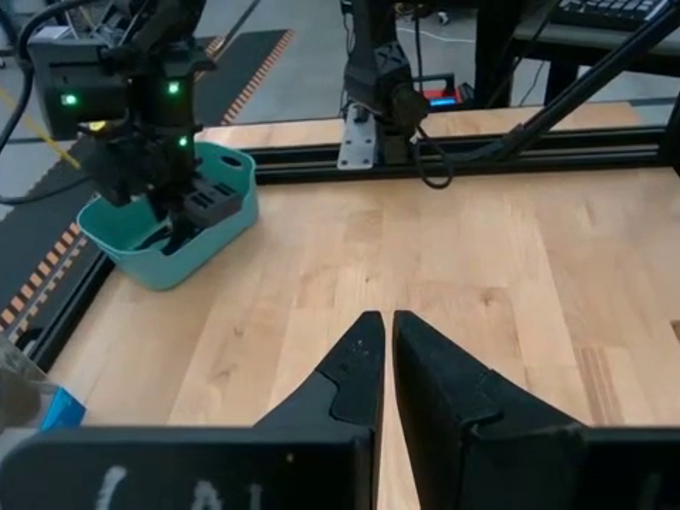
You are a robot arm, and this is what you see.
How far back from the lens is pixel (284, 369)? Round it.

18 in.

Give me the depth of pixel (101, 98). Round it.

15 in.

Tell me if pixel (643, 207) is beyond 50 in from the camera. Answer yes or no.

No.

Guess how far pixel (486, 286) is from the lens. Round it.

19 in.

